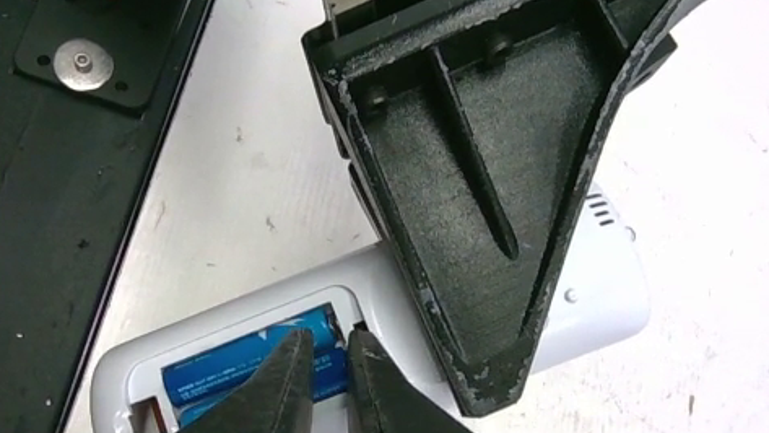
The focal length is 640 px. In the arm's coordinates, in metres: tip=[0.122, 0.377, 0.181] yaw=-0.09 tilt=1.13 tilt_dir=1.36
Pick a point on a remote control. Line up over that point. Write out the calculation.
Remote control: pixel (587, 308)
Spot straight below the gripper: (324, 351)
Gap right in the image ~ 0.057 m
Gap up in the image ~ 0.010 m
Image right, in the arm's axes = (cos(yaw), sin(yaw)) = (cos(-0.09), sin(-0.09)) = (0.996, -0.090)
Image up, in the arm's axes = (-sin(yaw), cos(yaw)) = (0.090, 0.996)
Move = gap right * image right + gap up * image up = 0.057 * (0.996, -0.090) + 0.010 * (0.090, 0.996) = (0.058, 0.005) m
Goal = tip + move = (0.122, 0.377) + (0.058, 0.005) = (0.180, 0.382) m
Distance to move = sqrt(0.058**2 + 0.005**2) = 0.058 m
Lined up before the move (within 0.02 m)? 0.058 >= 0.02, so no
